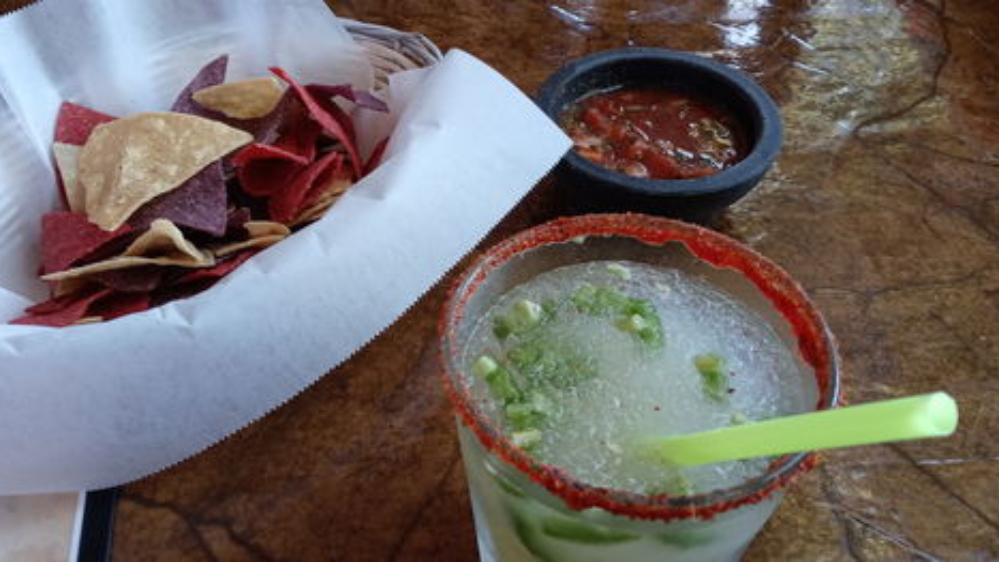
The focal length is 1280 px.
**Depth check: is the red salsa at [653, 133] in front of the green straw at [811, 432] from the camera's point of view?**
No.

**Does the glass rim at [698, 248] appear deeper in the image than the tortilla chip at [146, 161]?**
No.

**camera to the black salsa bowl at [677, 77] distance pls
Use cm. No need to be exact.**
Approx. 52 centimetres.

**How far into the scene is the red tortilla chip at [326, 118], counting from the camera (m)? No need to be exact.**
Approx. 0.51 metres.

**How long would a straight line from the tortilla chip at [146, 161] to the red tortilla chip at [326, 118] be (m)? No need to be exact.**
Approx. 0.07 metres.

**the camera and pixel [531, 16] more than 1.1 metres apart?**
No.

